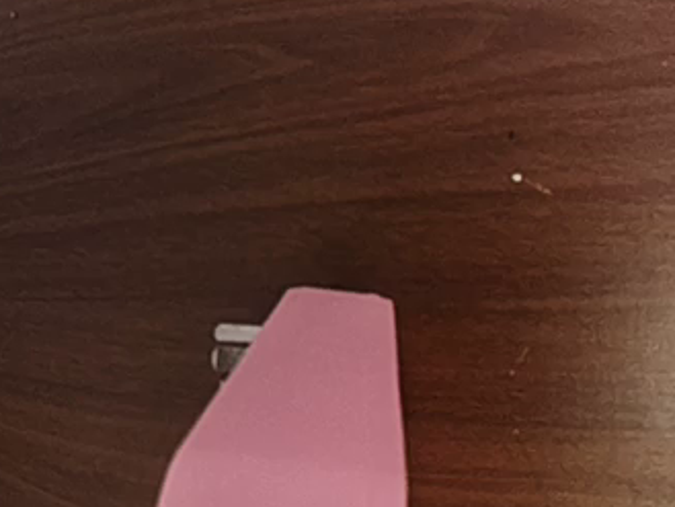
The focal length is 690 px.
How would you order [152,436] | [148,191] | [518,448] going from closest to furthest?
[518,448]
[152,436]
[148,191]

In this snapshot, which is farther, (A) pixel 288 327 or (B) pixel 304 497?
(A) pixel 288 327

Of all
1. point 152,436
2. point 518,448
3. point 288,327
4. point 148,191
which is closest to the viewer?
point 288,327

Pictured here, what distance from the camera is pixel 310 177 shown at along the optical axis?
0.24 metres

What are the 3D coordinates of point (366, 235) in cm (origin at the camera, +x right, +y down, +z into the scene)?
(1.0, -0.6, 23.3)

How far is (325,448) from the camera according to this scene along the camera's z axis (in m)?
0.08

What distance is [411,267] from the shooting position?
0.23 metres

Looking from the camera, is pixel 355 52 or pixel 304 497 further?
pixel 355 52

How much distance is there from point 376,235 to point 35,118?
174 mm

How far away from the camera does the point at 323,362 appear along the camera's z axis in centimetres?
10.6

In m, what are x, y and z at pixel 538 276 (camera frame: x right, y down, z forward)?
(0.064, 0.007, 0.213)

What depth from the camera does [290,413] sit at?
0.298 feet

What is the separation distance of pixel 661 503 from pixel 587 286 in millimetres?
72

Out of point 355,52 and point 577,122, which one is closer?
point 577,122

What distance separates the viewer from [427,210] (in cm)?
22.8

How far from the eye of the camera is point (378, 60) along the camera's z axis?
0.805 feet

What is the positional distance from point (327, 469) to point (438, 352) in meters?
0.14

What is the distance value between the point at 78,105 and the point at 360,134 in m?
0.13

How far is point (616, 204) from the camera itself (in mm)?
209

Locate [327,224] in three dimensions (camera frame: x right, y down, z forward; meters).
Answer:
(-0.004, -0.010, 0.239)

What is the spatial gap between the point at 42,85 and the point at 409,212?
0.617 ft

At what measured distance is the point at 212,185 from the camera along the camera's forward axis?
0.26 meters

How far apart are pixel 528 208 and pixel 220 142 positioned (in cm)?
11.7
